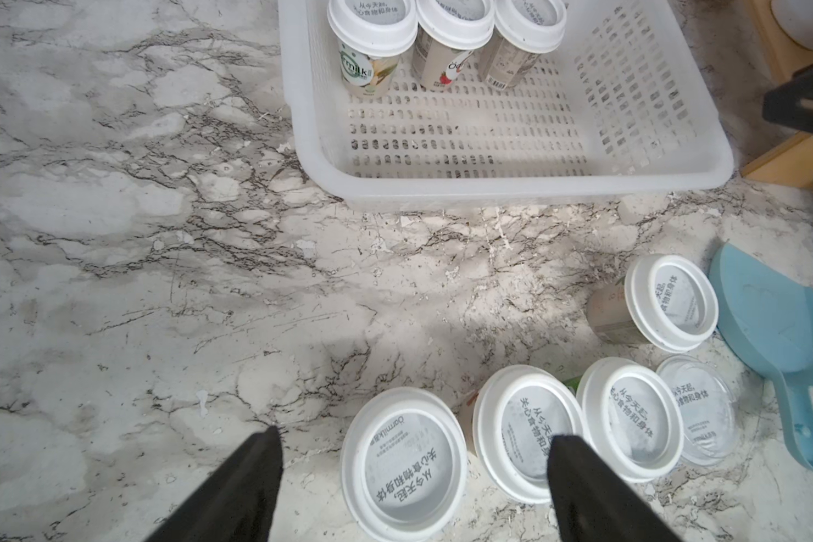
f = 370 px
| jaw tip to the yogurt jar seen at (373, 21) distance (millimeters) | 287 |
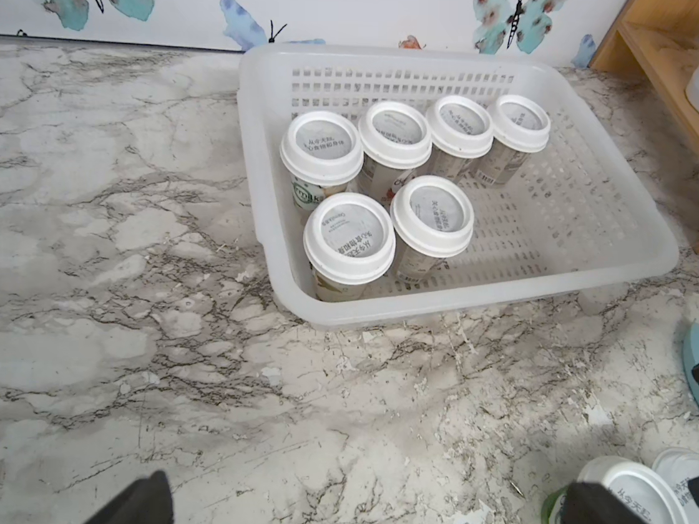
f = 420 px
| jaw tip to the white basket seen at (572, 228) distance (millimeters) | 390 |
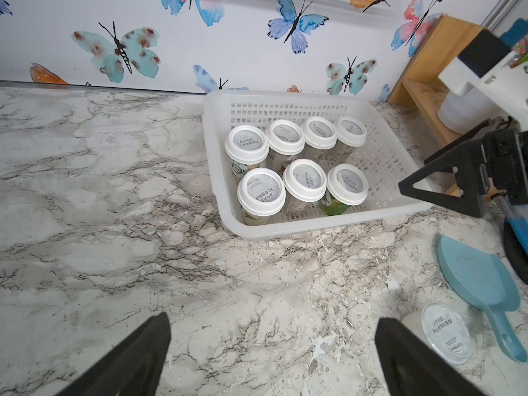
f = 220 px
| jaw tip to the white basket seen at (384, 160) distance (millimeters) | 399 |
